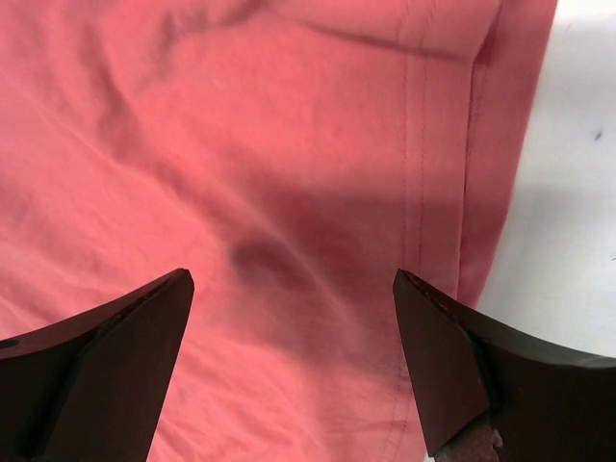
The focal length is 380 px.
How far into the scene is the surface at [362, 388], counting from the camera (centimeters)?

about 19.1 centimeters

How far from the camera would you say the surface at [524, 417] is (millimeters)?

about 62 millimeters

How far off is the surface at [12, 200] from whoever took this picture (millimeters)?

about 210 millimeters

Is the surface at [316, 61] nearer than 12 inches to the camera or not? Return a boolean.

true

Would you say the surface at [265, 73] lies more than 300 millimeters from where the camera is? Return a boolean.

false

